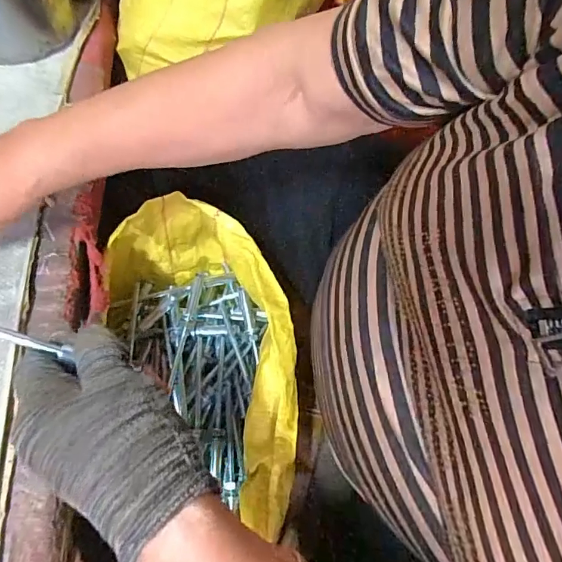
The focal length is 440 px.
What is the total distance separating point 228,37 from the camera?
1.496 ft

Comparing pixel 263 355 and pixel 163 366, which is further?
pixel 163 366

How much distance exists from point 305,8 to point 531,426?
1.482ft

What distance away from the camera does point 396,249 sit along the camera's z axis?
269 millimetres

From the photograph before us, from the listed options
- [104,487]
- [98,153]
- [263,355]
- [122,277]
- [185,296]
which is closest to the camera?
[104,487]

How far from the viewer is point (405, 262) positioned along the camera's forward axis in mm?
260

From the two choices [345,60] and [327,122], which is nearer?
[345,60]

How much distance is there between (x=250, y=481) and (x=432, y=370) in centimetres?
20.6

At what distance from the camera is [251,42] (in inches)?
11.28

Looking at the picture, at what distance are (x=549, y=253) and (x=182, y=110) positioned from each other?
0.23m

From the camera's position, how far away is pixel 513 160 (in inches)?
8.16

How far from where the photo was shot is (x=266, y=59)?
0.922 ft

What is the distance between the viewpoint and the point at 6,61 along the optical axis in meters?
0.43

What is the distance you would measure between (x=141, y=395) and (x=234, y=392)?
0.822ft

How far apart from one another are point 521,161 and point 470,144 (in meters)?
0.04

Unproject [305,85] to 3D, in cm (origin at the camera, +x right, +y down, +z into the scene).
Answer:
(1.5, -13.4, 28.3)

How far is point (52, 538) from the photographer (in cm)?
27.0

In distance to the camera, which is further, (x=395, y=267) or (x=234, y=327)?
(x=234, y=327)

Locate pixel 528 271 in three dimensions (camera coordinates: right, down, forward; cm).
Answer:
(10.4, -0.7, 20.0)

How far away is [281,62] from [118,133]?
12.3cm

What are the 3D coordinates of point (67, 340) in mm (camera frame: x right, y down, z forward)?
(-129, 33, 265)

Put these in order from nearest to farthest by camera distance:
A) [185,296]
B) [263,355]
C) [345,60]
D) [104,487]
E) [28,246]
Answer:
1. [104,487]
2. [345,60]
3. [28,246]
4. [263,355]
5. [185,296]

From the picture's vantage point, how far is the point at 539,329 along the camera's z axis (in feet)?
0.67
